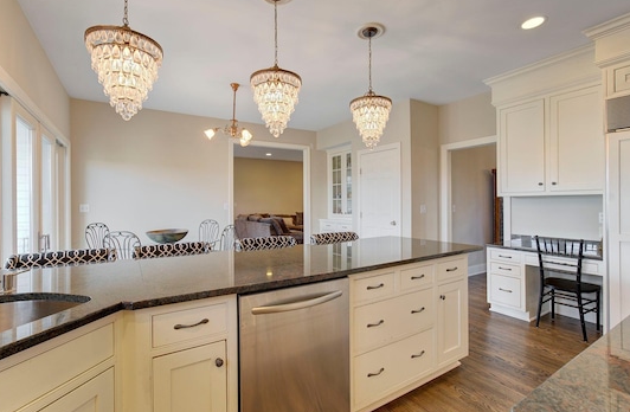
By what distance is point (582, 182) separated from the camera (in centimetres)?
305

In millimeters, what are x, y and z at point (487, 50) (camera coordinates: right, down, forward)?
(1651, -1494, 2975)

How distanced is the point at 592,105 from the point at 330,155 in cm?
408

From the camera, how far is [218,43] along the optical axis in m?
2.80

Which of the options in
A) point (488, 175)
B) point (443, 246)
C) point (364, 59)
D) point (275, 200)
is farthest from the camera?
point (275, 200)

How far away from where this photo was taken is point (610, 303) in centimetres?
265

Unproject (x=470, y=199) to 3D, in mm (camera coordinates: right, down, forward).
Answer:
(2658, -114, 5334)

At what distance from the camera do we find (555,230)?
359 centimetres

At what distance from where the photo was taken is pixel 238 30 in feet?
8.49

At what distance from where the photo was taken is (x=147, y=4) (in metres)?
2.25

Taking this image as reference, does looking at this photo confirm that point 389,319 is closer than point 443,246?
Yes

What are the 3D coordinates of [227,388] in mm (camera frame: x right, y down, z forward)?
(-385, 808, 1389)

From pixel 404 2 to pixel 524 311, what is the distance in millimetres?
3231

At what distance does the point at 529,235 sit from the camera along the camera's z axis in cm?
379

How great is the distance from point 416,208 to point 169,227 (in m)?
3.80

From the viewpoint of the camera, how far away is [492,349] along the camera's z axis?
8.95 feet

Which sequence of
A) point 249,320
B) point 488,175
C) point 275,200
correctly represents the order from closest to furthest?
point 249,320, point 488,175, point 275,200

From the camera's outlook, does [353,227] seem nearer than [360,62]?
No

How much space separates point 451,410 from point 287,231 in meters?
5.67

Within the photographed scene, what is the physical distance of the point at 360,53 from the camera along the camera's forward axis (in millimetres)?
3013

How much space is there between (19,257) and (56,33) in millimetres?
1974

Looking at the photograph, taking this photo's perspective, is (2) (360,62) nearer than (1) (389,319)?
No

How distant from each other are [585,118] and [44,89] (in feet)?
17.2
